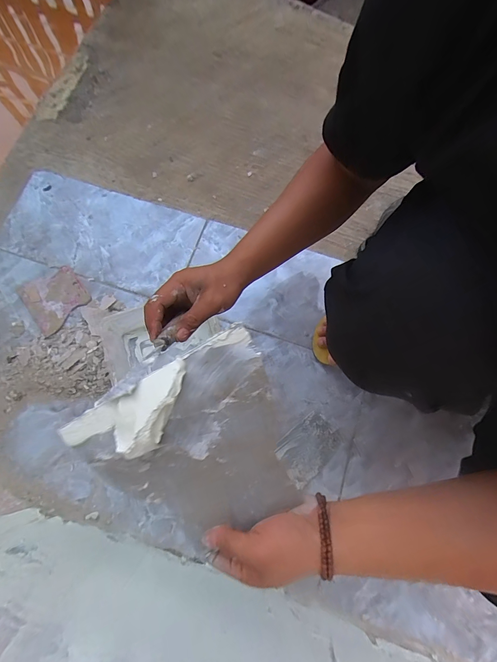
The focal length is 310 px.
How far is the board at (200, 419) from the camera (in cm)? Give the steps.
Endpoints: (65, 443), (267, 377)
Actual size ≈ 19.4 cm
Size in pixels = √((267 − 65)² + (443 − 377)²) = 213 px
Depth = focal length × actual size ÷ size in pixels = 310 × 19.4 ÷ 213 = 28.2 cm
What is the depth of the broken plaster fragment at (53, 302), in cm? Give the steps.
Endpoints: (30, 315), (83, 282)
Actual size ≈ 12.1 cm
Size in pixels = √((83 − 30)² + (315 − 282)²) = 62 px
Depth = focal length × actual size ÷ size in pixels = 310 × 12.1 ÷ 62 = 60.5 cm
